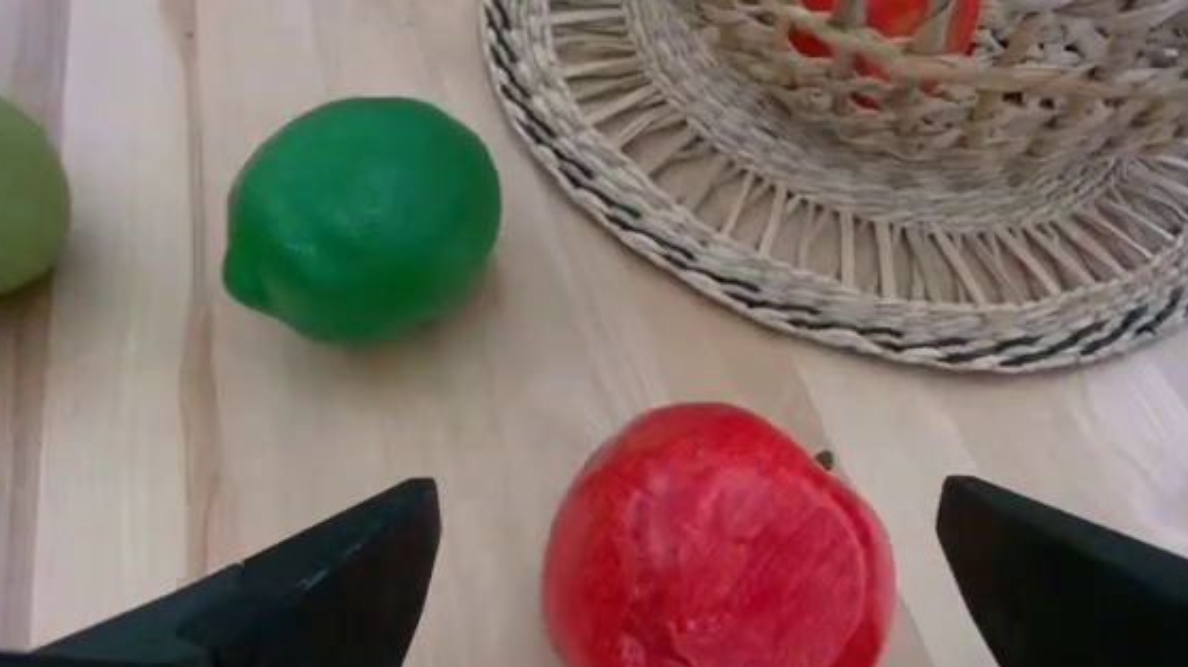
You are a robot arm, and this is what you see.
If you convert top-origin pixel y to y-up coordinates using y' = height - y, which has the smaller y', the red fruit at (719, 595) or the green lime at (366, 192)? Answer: The red fruit
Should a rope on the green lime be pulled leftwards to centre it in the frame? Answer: No
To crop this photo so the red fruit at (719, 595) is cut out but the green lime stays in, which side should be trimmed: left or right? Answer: Right
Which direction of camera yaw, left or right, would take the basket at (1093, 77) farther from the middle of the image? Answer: Left
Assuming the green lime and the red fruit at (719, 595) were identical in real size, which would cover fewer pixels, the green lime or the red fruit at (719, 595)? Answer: The green lime
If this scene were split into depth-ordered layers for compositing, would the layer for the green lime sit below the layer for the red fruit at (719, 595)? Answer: Yes
